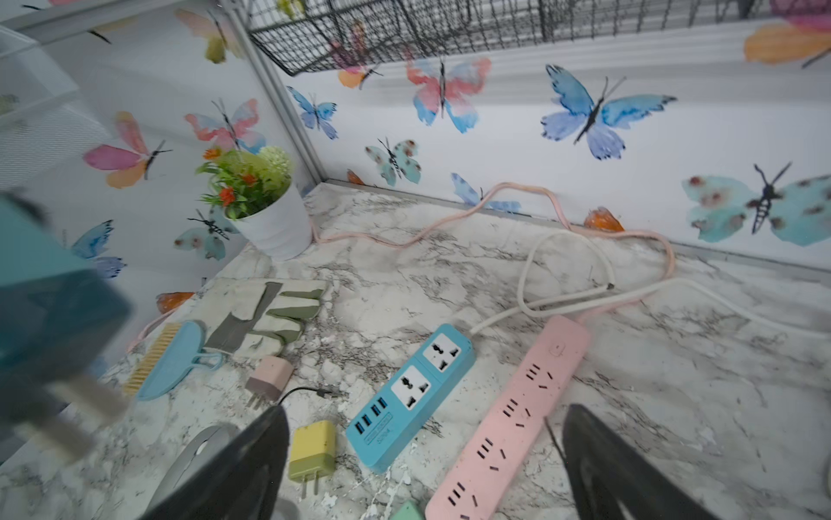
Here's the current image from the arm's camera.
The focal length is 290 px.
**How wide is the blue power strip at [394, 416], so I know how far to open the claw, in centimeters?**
5.5

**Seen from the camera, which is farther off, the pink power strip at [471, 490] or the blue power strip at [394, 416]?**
blue power strip

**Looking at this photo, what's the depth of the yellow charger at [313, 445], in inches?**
12.0

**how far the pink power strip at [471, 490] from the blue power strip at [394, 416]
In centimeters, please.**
9.3

